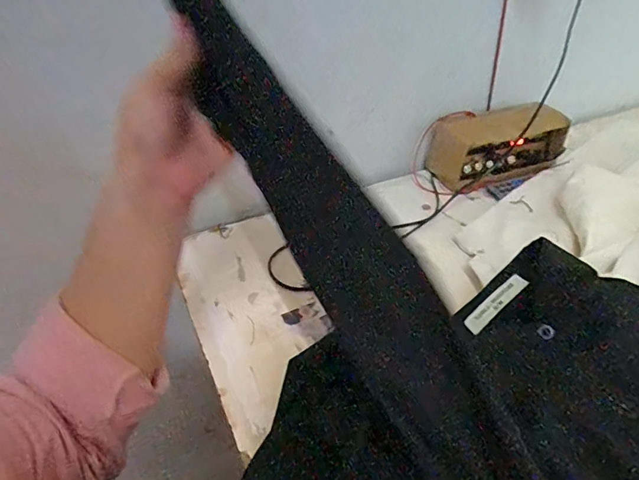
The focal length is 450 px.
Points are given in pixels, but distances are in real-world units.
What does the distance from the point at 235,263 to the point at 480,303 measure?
0.261 metres

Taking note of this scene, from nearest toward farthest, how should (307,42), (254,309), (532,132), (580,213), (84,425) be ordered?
(84,425) < (307,42) < (254,309) < (580,213) < (532,132)

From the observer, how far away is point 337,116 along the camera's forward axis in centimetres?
47.9

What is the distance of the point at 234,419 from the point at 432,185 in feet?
1.333

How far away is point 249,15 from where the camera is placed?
0.244 m

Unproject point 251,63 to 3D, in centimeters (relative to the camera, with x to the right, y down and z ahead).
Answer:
(-4.2, -10.9, 27.7)

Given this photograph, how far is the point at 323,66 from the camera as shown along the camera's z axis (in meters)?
0.398

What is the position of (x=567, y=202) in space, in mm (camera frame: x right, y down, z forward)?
(296, -45, 537)

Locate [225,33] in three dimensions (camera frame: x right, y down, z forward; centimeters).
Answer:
(-4.9, -10.8, 23.4)

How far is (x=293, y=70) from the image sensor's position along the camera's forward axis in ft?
1.176

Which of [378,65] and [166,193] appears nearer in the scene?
[166,193]

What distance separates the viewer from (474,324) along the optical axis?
1.265ft

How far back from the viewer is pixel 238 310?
1.501 ft

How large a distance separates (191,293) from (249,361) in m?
0.104

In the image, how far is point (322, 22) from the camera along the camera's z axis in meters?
0.348

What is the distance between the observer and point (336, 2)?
348 mm

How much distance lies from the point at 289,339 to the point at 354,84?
263mm

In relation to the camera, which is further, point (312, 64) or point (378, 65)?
point (378, 65)

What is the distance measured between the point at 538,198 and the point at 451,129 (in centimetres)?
14.4

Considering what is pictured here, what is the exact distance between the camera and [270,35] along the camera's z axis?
11.35 inches

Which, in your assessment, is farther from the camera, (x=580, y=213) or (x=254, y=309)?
(x=580, y=213)

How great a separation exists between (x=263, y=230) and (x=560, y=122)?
42.6 cm

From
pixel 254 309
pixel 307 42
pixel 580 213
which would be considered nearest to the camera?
pixel 307 42
